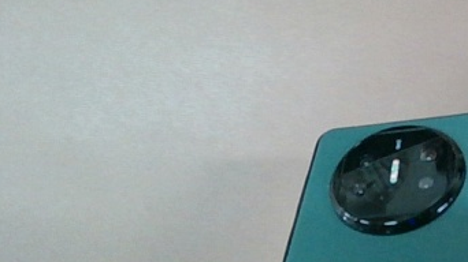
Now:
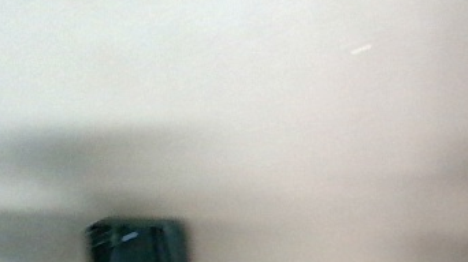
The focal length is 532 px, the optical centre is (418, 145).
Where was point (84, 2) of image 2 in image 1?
[56, 90]
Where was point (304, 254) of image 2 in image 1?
out of view
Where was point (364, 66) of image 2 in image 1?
hidden
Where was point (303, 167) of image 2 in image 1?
out of view
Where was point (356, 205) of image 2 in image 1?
out of view
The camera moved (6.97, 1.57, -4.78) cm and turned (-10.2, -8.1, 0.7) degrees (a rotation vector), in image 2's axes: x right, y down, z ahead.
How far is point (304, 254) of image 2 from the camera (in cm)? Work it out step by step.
Match in image 1: out of view, so can't triangulate
Estimated depth ~ 39.4 cm
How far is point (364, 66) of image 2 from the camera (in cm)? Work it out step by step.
Match in image 1: hidden, so can't triangulate
Estimated depth ~ 36.8 cm
